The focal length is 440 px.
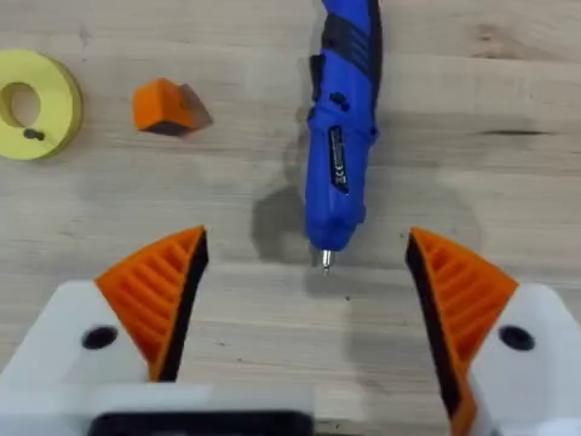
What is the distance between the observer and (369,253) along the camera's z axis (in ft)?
1.254

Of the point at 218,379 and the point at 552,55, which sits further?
the point at 218,379

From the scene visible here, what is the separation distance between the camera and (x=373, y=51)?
0.327m

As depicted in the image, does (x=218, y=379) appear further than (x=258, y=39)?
Yes

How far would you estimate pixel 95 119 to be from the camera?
1.232 feet

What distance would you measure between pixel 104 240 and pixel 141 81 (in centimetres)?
14.0

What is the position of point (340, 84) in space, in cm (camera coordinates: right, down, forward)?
(3.7, -9.9, 32.6)

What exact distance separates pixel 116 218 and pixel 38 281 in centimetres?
9.4

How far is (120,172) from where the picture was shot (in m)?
0.381

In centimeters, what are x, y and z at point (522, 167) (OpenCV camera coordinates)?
(19.3, -4.2, 36.6)

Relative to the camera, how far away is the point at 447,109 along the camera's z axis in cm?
36.2

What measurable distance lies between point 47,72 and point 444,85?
321mm

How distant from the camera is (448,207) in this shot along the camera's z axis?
37.4 cm

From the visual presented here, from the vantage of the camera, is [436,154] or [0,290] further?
[0,290]

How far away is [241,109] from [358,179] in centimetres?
11.7

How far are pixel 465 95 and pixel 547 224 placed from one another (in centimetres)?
13.0

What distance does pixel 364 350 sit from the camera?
39.5cm

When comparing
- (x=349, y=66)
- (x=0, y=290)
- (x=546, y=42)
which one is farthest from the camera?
(x=0, y=290)

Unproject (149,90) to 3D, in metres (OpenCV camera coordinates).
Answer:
(-0.098, -0.089, 0.309)

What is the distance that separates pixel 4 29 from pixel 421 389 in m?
0.473

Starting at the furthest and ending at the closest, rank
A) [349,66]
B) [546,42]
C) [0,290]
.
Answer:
[0,290]
[546,42]
[349,66]

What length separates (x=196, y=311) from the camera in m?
0.395

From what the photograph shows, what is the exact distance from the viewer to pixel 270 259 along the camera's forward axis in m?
0.386
